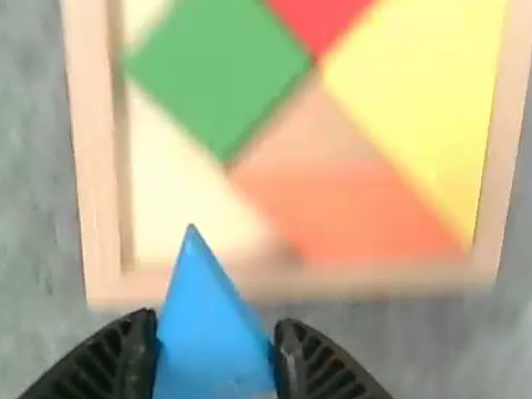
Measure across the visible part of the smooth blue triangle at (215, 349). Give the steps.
True size ≈ 2.2 cm
Edge pixels: (158, 333), (271, 365)
Apparent size = √((271 - 158)² + (365 - 333)²) = 117 px
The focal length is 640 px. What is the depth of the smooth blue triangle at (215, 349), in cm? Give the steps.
Distance = focal length · true size / apparent size = 640 · 2.2 / 117 = 12.0 cm
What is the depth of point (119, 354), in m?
0.112
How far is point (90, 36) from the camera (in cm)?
15.3
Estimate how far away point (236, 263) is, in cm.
18.2
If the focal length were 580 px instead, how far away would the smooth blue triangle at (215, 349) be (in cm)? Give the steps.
Distance = focal length · true size / apparent size = 580 · 2.2 / 117 = 10.9 cm
